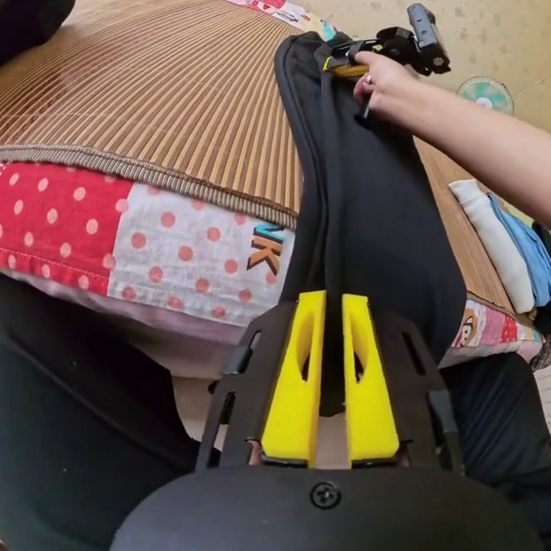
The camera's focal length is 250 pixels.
**Question:** Is the surface at [532, 277] farther from the camera than the surface at [279, 332]?
**Answer:** yes

**Question:** Does the surface at [210, 500] lie beyond 3 centimetres of the camera?
**Answer:** yes

**Question:** How far into the scene is the surface at [216, 269], counting from the camera (cm)? No need to be exact.
**Answer:** 18 centimetres

